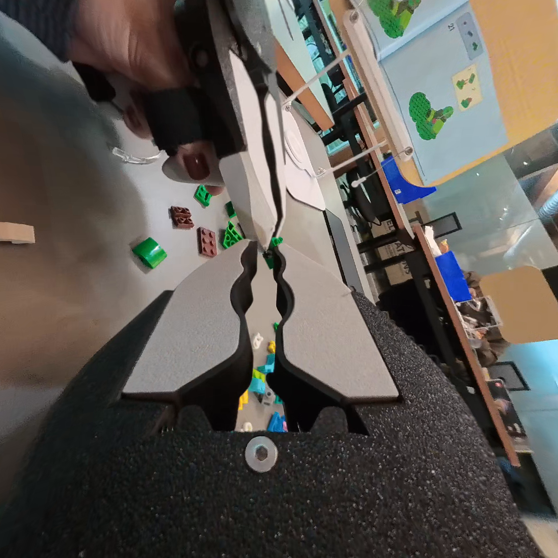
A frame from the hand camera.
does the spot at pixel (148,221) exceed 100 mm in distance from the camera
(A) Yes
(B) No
A

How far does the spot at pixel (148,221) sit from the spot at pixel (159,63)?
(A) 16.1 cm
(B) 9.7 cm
B

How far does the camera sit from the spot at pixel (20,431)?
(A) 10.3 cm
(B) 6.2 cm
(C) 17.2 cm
A

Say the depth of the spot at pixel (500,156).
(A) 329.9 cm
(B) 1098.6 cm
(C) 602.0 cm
A

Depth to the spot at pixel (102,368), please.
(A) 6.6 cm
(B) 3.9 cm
A

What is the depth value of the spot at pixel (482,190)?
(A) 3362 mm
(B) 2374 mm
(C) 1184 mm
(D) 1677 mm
A

